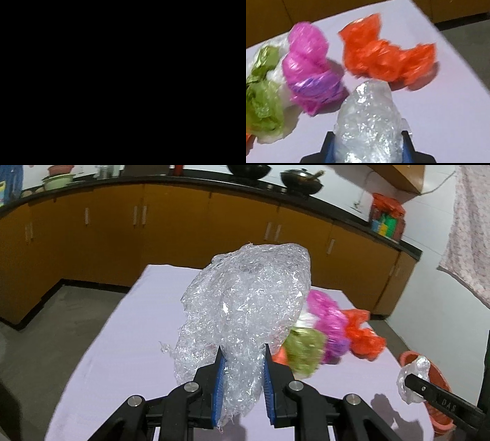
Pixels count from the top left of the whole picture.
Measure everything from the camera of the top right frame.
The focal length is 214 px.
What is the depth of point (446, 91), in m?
0.232
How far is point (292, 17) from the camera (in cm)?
103.4
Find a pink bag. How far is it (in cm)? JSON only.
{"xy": [310, 71], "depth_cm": 23.6}
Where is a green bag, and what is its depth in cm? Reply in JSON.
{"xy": [261, 102], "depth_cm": 24.4}
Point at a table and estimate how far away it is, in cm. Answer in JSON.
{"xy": [456, 109], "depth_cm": 20.9}
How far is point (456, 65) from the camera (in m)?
0.249
